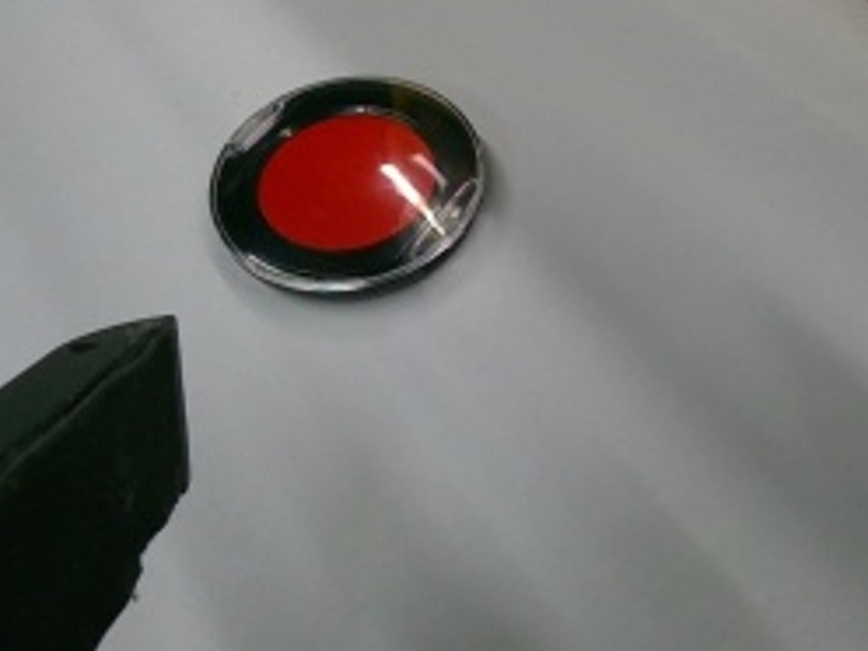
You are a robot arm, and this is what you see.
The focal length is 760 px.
| width of the compact in scene | 61 mm. |
